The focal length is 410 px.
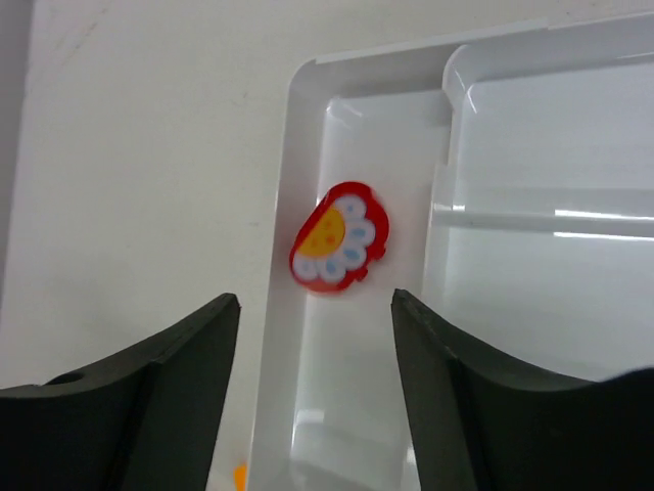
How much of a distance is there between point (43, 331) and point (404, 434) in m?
0.41

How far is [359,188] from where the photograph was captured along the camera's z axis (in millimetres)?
217

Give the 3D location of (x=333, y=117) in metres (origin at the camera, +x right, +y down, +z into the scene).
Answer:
(0.003, -0.085, 0.262)

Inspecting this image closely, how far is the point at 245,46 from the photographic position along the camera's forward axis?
0.31m

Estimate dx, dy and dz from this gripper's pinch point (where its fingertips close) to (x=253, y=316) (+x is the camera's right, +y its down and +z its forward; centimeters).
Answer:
(-4.8, 3.0, 14.0)

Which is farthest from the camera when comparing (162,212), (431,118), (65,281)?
(65,281)

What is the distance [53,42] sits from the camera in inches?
18.69

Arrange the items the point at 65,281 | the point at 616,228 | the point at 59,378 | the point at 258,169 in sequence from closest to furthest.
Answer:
the point at 59,378, the point at 616,228, the point at 258,169, the point at 65,281

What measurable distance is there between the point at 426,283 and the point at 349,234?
0.05 meters

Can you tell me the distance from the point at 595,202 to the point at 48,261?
0.51 metres

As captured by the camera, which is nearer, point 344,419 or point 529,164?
point 529,164

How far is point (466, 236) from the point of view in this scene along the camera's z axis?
0.21 meters

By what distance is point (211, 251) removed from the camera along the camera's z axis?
1.037 feet

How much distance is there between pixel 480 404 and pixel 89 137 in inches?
18.58

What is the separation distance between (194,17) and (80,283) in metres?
0.28

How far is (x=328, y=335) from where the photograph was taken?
0.838 ft

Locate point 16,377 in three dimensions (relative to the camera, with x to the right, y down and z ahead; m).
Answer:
(-0.360, 0.149, 0.460)

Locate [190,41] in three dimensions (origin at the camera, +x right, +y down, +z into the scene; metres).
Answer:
(-0.120, -0.180, 0.348)

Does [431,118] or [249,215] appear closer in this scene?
[431,118]

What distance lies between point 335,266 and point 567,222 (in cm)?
11.3

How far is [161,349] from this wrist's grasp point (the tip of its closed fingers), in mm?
66

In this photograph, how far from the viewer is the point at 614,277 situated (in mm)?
181

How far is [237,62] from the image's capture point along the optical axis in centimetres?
31.6

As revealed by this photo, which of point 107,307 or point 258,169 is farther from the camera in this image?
point 107,307

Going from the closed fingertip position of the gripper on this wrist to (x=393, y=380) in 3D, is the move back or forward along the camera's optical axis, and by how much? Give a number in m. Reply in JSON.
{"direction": "forward", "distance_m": 0.082}

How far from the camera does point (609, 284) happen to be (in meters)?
0.18

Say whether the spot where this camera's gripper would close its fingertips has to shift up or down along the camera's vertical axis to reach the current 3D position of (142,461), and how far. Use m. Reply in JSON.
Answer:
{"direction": "down", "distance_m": 0.019}
